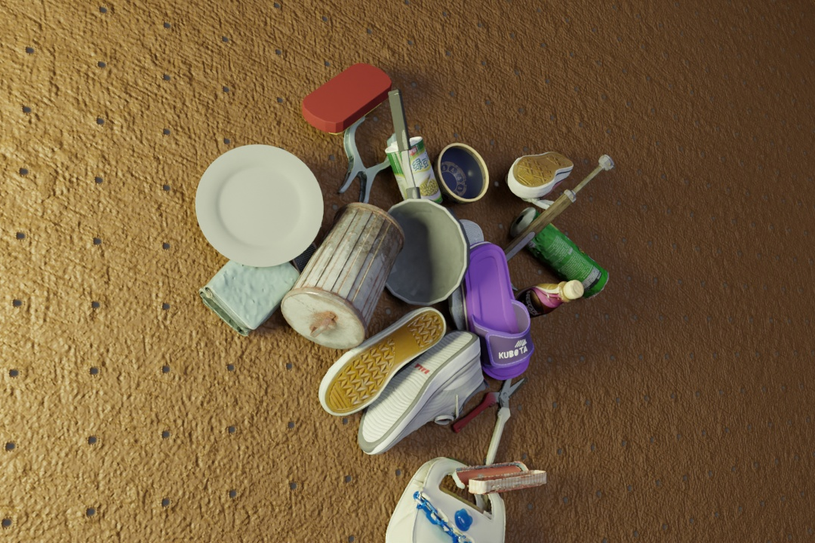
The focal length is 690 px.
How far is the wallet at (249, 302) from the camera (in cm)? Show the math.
Edge pixels: (228, 324), (290, 262)
Physical size across the line of sight ≈ 13.1 cm
Size in the image = √((290 - 228)² + (324 - 262)²) = 88 px
Depth = focal length · physical size / size in the image = 690 · 13.1 / 88 = 102.7 cm
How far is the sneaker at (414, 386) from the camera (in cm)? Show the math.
Edge pixels: (359, 446), (480, 349)
Physical size across the line of sight ≈ 25.5 cm
Size in the image = √((480 - 359)² + (446 - 349)²) = 155 px
Depth = focal length · physical size / size in the image = 690 · 25.5 / 155 = 113.5 cm
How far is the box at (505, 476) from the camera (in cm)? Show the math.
Edge pixels: (455, 482), (546, 472)
Physical size across the line of sight ≈ 15.5 cm
Size in the image = √((546 - 455)² + (482 - 472)²) = 92 px
Depth = focal length · physical size / size in the image = 690 · 15.5 / 92 = 116.2 cm
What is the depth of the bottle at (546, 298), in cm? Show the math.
Edge pixels: (523, 304), (583, 284)
Physical size across the line of sight ≈ 11.6 cm
Size in the image = √((583 - 523)² + (304 - 284)²) = 63 px
Depth = focal length · physical size / size in the image = 690 · 11.6 / 63 = 127.0 cm
